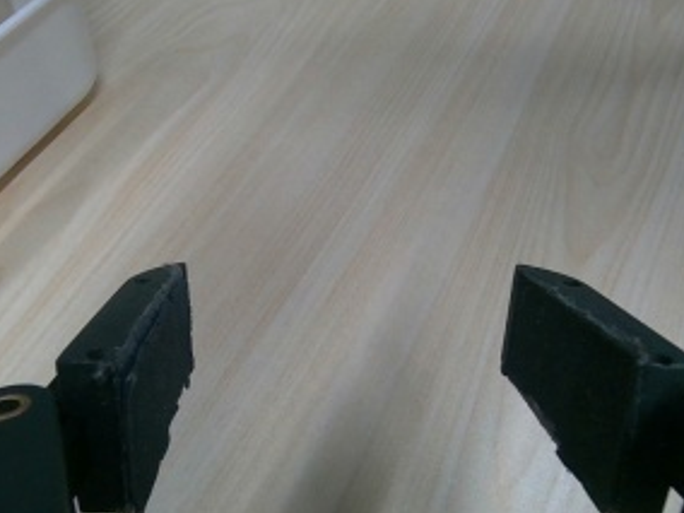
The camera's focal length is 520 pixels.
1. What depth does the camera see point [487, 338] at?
16.6 centimetres, roughly.
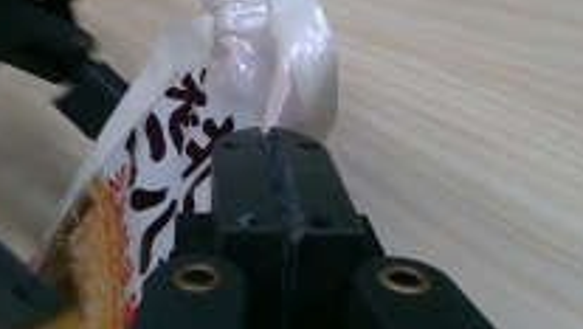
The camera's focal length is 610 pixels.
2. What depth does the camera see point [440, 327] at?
6.7 centimetres, roughly.
